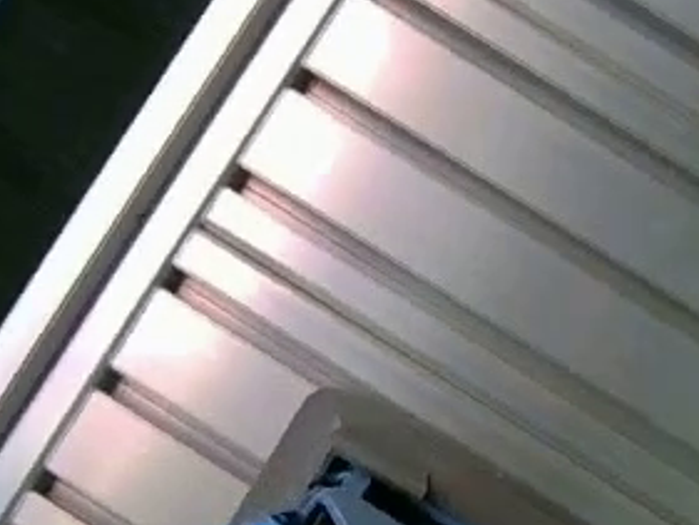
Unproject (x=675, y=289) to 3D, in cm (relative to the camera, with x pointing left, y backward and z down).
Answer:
(-10.9, -32.1, 0.9)

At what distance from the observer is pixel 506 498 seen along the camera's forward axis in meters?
0.312

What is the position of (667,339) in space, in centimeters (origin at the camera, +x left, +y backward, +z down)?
(-10.6, -31.9, 2.6)

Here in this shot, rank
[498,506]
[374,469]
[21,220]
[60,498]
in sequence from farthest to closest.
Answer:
[21,220] > [60,498] > [498,506] > [374,469]

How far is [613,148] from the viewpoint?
0.329 meters

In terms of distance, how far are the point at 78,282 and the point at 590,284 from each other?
0.170 metres

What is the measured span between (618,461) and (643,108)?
0.119 meters

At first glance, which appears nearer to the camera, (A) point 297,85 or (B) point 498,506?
(B) point 498,506

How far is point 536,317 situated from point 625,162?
0.060 metres

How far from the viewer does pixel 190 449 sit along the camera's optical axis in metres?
0.329

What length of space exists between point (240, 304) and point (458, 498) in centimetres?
9.7

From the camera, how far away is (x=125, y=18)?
1.200 meters

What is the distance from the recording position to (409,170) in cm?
33.3

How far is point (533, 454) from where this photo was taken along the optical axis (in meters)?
0.319

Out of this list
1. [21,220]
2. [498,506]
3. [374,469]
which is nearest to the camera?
[374,469]

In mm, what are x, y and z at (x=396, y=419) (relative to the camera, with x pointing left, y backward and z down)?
(-16, -323, 52)

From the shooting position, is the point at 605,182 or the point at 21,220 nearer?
the point at 605,182

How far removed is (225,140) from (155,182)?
0.028 m

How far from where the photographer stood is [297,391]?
327 mm

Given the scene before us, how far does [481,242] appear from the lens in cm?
32.9

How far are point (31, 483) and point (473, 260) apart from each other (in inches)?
6.47

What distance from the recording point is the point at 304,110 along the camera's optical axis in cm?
33.9

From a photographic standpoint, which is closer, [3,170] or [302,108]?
[302,108]
